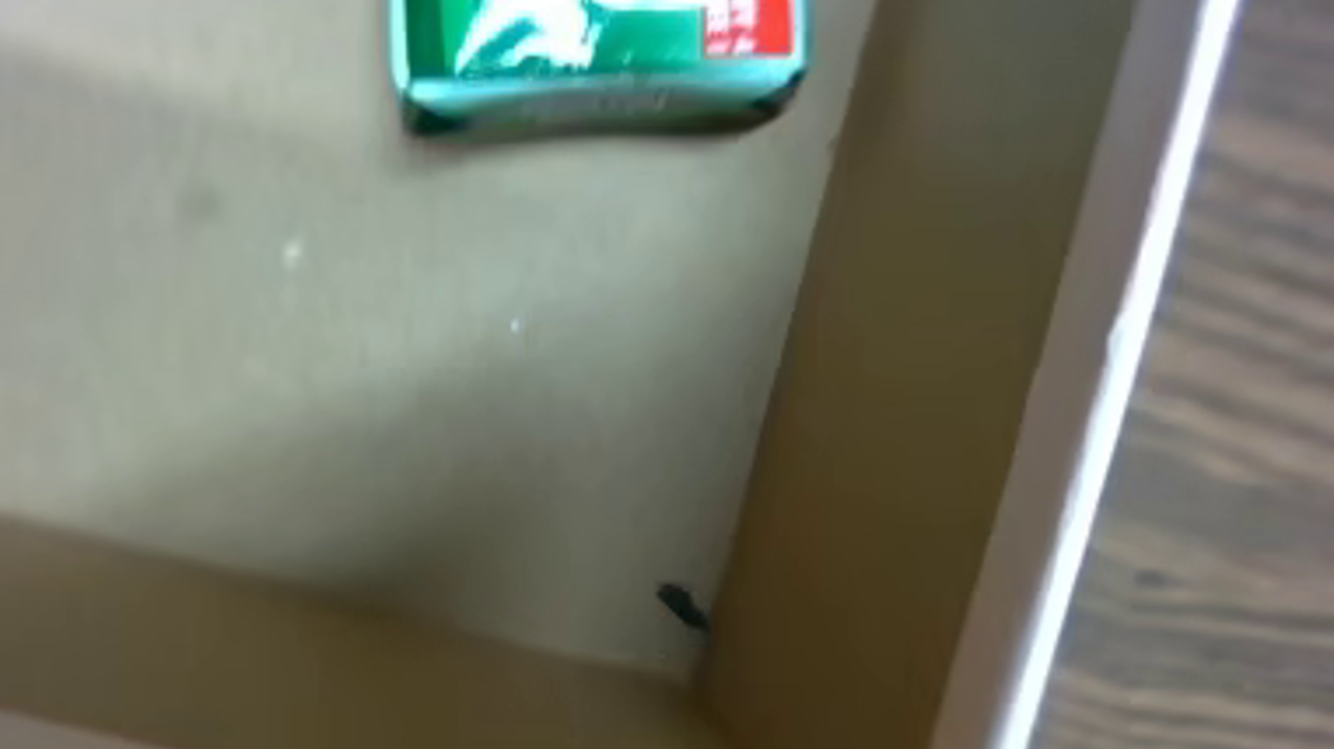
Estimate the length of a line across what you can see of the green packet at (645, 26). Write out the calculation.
Real span ≈ 5.4 cm
Endpoints: (393, 26), (807, 26)
Span in the image = 807 - 393 = 414 px
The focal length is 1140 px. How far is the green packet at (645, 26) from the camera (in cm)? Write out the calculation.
Distance from the camera = focal length × real span / span in the image = 1140 × 5.4 / 414 = 14.9 cm
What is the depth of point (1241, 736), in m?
0.188
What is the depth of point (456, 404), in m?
0.176
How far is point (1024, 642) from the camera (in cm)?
8.2
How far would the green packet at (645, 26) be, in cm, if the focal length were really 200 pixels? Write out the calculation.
Distance from the camera = focal length × real span / span in the image = 200 × 5.4 / 414 = 2.6 cm
